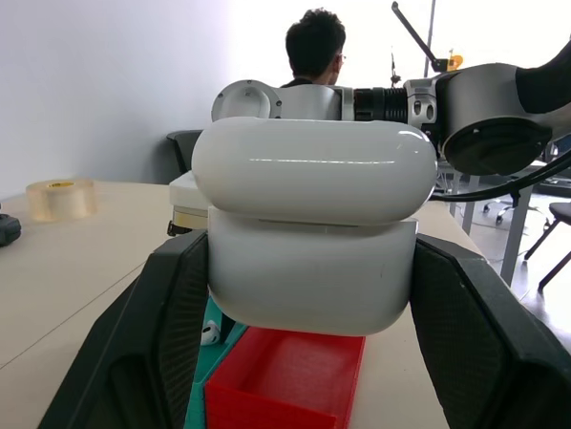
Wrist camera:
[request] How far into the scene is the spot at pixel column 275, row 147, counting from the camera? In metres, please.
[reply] 0.083 metres.
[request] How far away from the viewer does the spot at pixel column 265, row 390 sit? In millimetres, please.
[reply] That's 277 millimetres.
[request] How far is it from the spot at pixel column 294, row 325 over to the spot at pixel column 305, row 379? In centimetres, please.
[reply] Estimated: 22.0 centimetres.
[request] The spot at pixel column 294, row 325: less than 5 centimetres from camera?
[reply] No.
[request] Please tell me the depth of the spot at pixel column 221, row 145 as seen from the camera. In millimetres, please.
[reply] Estimated at 85 millimetres.
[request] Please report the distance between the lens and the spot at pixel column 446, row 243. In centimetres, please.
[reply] Depth: 9.2 centimetres.
